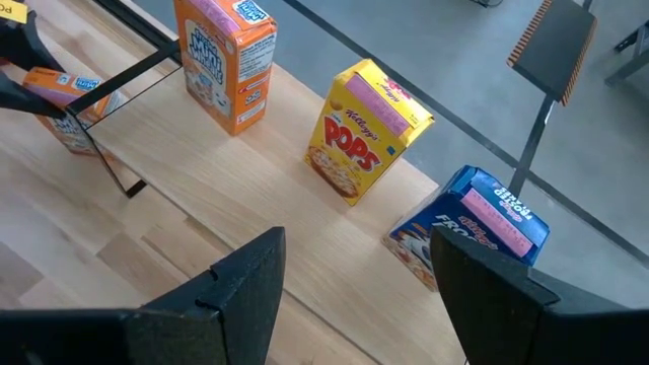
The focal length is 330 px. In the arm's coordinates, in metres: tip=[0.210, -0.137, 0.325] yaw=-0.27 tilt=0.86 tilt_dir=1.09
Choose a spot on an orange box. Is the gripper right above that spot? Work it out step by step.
Orange box: at (225, 61)
Going straight down, the gripper lands at: (288, 306)
Offset right in the image ≈ -0.071 m
Offset up in the image ≈ 0.165 m
Image right, in the arm's axes = (cos(yaw), sin(yaw)) = (cos(-0.27), sin(-0.27)) = (0.964, -0.267)
Image up, in the arm's axes = (-sin(yaw), cos(yaw)) = (0.267, 0.964)
Move = offset right × image right + offset up × image up = -0.071 × (0.964, -0.267) + 0.165 × (0.267, 0.964) = (-0.024, 0.178) m
Target = tip + move = (0.210, -0.137) + (-0.024, 0.178) = (0.186, 0.041) m
Distance to move = √((-0.024)² + 0.178²) = 0.180 m
Lined up (within 0.02 m)? 0.180 ≥ 0.02, so no
